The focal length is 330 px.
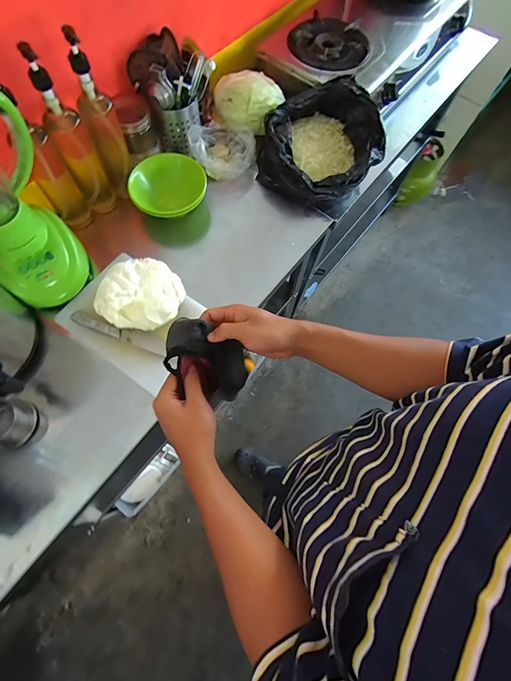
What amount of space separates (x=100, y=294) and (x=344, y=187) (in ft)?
1.954

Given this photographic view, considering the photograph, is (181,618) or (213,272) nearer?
(213,272)

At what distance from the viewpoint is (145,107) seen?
2.422ft

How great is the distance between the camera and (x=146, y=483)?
1.097 meters

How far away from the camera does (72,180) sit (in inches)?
26.40

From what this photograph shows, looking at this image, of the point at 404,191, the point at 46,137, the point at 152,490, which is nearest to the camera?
the point at 46,137

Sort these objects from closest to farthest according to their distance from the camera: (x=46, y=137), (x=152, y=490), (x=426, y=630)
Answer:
(x=426, y=630) < (x=46, y=137) < (x=152, y=490)

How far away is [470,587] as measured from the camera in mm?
188

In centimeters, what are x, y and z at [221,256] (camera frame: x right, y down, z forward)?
(-8.2, -20.2, 78.5)

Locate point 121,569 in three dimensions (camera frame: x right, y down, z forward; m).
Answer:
(-0.485, 0.829, 1.188)

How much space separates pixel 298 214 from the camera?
0.810 metres

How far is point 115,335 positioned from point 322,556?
0.540 metres

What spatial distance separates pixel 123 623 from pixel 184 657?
238 mm

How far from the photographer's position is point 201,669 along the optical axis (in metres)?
1.089

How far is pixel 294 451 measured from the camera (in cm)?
138.7

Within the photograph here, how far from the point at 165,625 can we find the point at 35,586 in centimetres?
46.4

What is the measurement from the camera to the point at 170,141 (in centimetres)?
76.8

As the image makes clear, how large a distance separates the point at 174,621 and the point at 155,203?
1342mm

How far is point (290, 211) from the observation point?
2.657 feet

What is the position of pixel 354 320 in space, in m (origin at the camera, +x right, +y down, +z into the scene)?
(0.475, -0.096, 1.573)

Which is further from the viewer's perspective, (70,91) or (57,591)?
(57,591)

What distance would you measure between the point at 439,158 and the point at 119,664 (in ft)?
7.863
